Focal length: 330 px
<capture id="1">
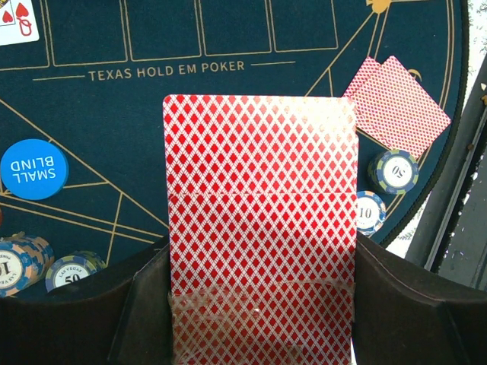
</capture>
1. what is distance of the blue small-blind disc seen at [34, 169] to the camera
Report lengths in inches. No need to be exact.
11 in.
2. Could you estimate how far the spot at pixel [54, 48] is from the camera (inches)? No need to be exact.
11 in.
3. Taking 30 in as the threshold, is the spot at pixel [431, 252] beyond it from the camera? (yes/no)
No.
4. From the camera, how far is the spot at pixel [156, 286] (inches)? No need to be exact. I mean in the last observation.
4 in.
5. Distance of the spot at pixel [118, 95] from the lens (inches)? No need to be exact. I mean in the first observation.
11 in.
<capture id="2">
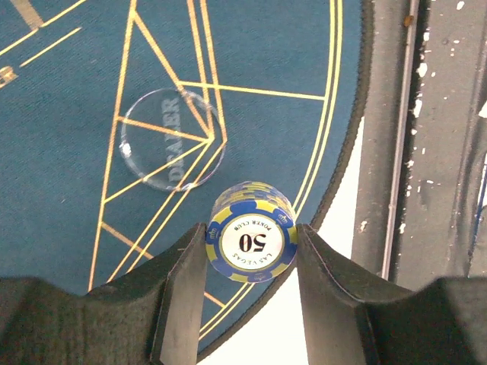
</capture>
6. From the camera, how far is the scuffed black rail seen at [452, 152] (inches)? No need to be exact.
9 in.
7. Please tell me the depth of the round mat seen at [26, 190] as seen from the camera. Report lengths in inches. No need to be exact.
9 in.
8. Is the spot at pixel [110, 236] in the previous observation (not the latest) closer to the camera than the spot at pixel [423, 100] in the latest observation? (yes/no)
No.
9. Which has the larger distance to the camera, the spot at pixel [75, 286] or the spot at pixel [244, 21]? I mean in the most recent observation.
The spot at pixel [75, 286].
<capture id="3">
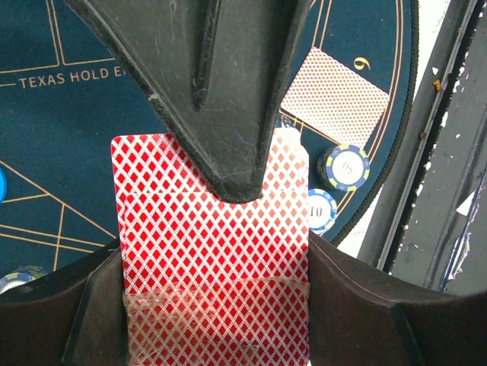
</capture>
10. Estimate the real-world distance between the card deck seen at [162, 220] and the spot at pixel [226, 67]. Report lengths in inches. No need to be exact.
2 in.
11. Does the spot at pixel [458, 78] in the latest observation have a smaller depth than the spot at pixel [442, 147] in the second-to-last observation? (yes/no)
No.
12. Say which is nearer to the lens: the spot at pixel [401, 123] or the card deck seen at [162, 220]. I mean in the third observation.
The card deck seen at [162, 220].
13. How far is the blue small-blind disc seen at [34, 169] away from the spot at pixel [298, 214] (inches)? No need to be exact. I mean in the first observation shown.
10 in.
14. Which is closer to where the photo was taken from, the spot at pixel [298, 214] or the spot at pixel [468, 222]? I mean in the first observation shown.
The spot at pixel [298, 214].
